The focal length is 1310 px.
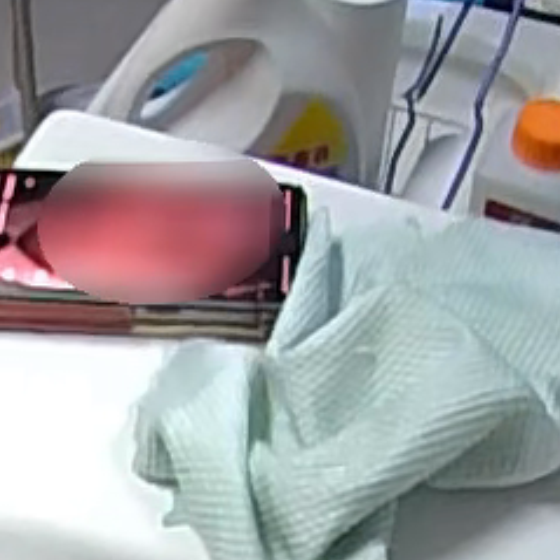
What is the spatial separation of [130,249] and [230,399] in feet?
0.283

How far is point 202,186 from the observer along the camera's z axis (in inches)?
21.83

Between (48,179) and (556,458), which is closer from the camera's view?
(556,458)

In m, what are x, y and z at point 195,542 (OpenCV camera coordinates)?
(-0.031, 0.096, 0.492)

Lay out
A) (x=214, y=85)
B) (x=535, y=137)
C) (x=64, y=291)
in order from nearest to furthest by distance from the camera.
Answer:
(x=64, y=291), (x=535, y=137), (x=214, y=85)

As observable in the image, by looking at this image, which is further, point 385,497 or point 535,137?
point 535,137

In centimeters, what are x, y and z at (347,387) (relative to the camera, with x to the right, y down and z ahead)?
(2.5, 3.9, 48.4)

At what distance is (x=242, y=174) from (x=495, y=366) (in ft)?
0.473

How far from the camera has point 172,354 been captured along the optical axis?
0.532 meters

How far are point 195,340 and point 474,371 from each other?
11.9 cm

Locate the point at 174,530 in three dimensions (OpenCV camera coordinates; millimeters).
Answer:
(-39, 92, 492)

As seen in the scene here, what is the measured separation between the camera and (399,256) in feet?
1.865

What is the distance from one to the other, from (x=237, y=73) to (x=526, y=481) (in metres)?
0.380

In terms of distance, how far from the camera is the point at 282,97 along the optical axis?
0.778m

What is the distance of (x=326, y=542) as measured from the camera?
45.3 centimetres

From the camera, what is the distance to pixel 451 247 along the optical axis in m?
0.570

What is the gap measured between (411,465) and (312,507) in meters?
0.036

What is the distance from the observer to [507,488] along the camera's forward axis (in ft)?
1.630

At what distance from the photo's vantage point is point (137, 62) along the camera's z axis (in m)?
0.791

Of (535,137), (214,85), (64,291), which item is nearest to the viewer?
(64,291)

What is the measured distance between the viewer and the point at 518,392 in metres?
0.465

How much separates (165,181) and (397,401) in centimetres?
15.0

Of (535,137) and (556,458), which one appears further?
(535,137)
